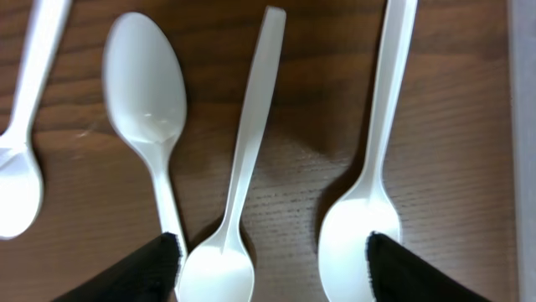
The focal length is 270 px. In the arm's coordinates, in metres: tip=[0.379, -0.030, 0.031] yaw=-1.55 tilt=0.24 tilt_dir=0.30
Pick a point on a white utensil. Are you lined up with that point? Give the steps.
White utensil: at (142, 75)
Going straight down, the gripper lands at: (273, 200)
Gap right in the image ≈ -0.059 m
Gap up in the image ≈ 0.060 m
Image right, in the arm's axes = (cos(yaw), sin(yaw)) = (cos(-1.55), sin(-1.55)) = (0.021, -1.000)
Image up, in the arm's axes = (-sin(yaw), cos(yaw)) = (1.000, 0.021)
Move = gap right · image right + gap up · image up = -0.059 · (0.021, -1.000) + 0.060 · (1.000, 0.021) = (0.059, 0.060) m
Target = tip + move = (0.379, -0.030) + (0.059, 0.060) = (0.438, 0.030) m
Length of the move = √(0.059² + 0.060²) = 0.084 m
Lined up (within 0.02 m)? 0.084 ≥ 0.02, so no
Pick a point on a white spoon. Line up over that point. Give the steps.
White spoon: at (21, 179)
Going straight down, the gripper lands at: (273, 200)
Gap right in the image ≈ -0.128 m
Gap up in the image ≈ 0.010 m
Image right, in the arm's axes = (cos(yaw), sin(yaw)) = (cos(-1.55), sin(-1.55)) = (0.021, -1.000)
Image up, in the arm's axes = (-sin(yaw), cos(yaw)) = (1.000, 0.021)
Move = gap right · image right + gap up · image up = -0.128 · (0.021, -1.000) + 0.010 · (1.000, 0.021) = (0.007, 0.128) m
Target = tip + move = (0.379, -0.030) + (0.007, 0.128) = (0.386, 0.098) m
Length of the move = √(0.007² + 0.128²) = 0.128 m
Lined up to begin with (within 0.02 m)? 0.128 ≥ 0.02, so no
